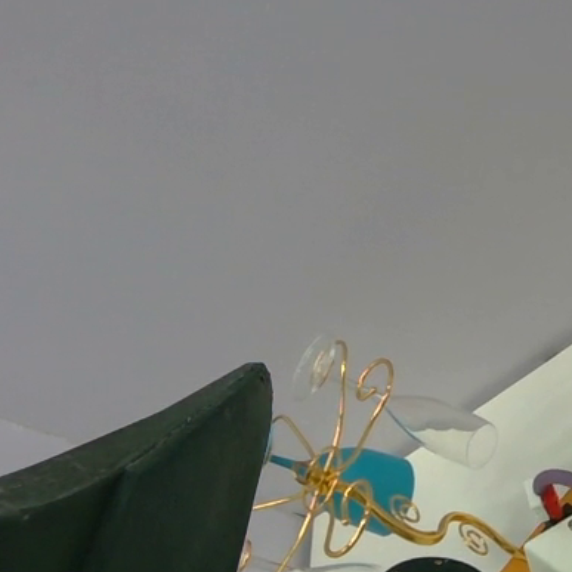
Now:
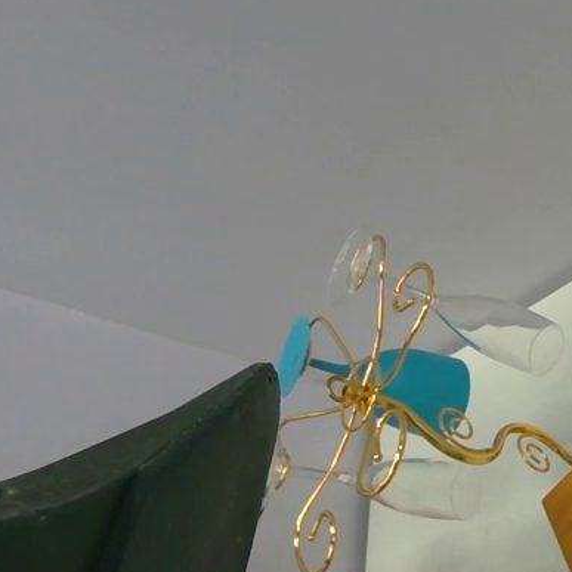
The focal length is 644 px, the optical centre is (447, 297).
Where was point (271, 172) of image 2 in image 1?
[236, 289]
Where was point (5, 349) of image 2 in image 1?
out of view
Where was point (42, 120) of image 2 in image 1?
[30, 238]
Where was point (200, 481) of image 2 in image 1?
on the gripper
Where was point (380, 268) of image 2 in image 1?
[342, 368]
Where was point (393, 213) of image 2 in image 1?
[344, 328]
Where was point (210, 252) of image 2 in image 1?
[168, 362]
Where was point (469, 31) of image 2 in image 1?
[417, 177]
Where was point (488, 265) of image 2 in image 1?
[427, 376]
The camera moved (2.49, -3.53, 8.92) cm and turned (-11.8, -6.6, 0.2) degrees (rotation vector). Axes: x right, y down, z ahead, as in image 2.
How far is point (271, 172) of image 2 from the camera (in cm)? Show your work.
Same point in image 1: (236, 289)
Lens distortion: small
Corrected for the turn = (236, 289) rotated by (11.8, 6.6, -0.2) degrees = (312, 157)
Shift in x = 312 − 271 = 41 px
Pixels from centre = 312 − 447 = -135 px
Depth = (focal length × move right − pixels from centre × move ahead) ÷ shift = (644 × 2.49 − (-135) × 8.92) ÷ 41 = (1603.56 − (-1204.2)) ÷ 41 = 2807.76 ÷ 41 = 68.5 cm
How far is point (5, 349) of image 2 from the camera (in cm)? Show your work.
Same point in image 1: out of view, so can't triangulate
Estimated depth ≈ 82.6 cm
